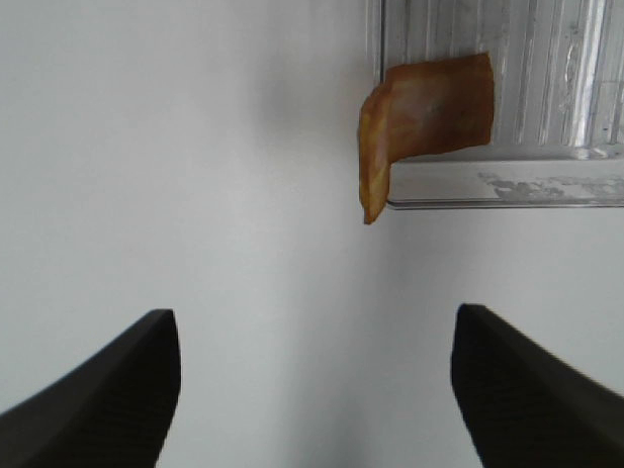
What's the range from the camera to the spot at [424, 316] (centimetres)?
Roughly 27.4 centimetres from the viewpoint.

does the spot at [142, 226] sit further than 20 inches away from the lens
No

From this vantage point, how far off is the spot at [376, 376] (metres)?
Close to 0.289 metres.

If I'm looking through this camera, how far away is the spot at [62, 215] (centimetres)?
The spot at [62, 215] sits about 25.9 centimetres away.

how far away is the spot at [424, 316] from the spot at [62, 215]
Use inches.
They're about 7.8 inches apart.

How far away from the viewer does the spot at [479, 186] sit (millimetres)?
I'd estimate 215 millimetres.

